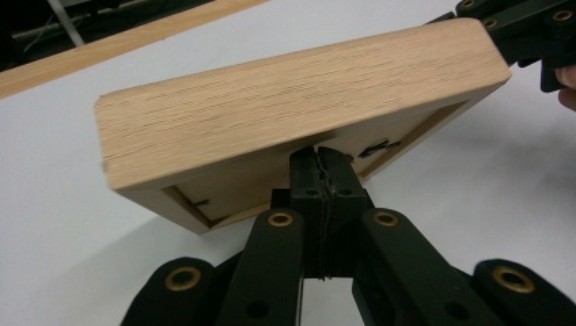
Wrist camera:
[request] Depth to the point at (x=90, y=209), please. Answer in cm.
[reply] 19.4
[request] Depth-wise, the point at (x=105, y=116) or the point at (x=38, y=83): which comes first?
[reply] point at (x=105, y=116)
[request] At what distance from the camera does the point at (x=510, y=136) appear, in cm?
[reply] 22.9
